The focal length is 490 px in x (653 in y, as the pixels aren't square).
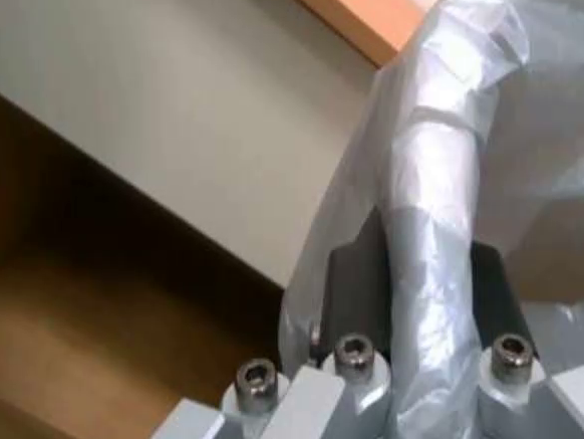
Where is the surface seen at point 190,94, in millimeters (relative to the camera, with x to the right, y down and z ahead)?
(-64, -60, 329)

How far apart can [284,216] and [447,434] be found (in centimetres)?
26.4

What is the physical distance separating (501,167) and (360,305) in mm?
78

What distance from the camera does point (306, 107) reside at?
320 millimetres

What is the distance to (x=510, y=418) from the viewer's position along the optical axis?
8.8 centimetres

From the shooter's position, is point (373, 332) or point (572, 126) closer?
point (373, 332)

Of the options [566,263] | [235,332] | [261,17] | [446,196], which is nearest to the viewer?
[446,196]

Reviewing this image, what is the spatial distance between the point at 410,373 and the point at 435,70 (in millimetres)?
61

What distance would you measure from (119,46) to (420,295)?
27.5 cm

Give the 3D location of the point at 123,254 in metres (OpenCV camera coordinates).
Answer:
(-0.201, 0.032, 0.629)

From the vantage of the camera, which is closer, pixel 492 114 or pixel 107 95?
pixel 492 114

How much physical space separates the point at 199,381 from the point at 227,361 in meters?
0.046

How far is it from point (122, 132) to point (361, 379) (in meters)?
0.287

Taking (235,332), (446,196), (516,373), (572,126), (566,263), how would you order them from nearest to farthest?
1. (516,373)
2. (446,196)
3. (572,126)
4. (566,263)
5. (235,332)

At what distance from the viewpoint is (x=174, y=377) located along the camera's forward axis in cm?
55.3

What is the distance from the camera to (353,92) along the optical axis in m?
0.311

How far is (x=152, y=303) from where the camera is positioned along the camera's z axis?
602 millimetres

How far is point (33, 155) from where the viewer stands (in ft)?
1.598

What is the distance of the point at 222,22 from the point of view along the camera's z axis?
0.310m

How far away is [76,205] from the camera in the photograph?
0.641 metres

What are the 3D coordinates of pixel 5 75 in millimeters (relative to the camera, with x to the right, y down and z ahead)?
(-183, -70, 344)

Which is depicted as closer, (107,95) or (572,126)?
(572,126)

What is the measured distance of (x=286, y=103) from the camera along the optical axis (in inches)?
12.65
